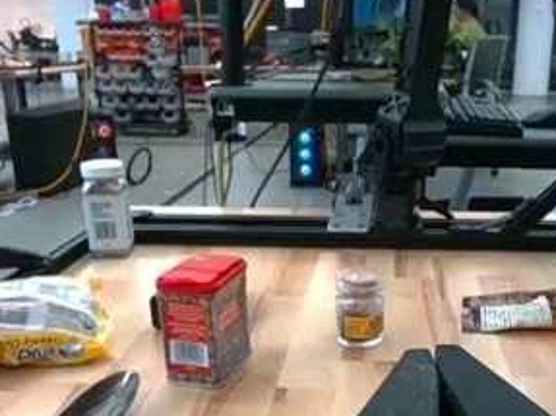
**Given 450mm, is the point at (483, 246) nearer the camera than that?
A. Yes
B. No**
B

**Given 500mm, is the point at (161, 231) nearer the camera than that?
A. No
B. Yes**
A

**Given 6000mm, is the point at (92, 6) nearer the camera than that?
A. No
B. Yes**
B

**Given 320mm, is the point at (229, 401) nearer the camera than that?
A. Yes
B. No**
B

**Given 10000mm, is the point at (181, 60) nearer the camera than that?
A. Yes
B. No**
A

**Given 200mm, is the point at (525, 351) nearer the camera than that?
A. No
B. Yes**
A

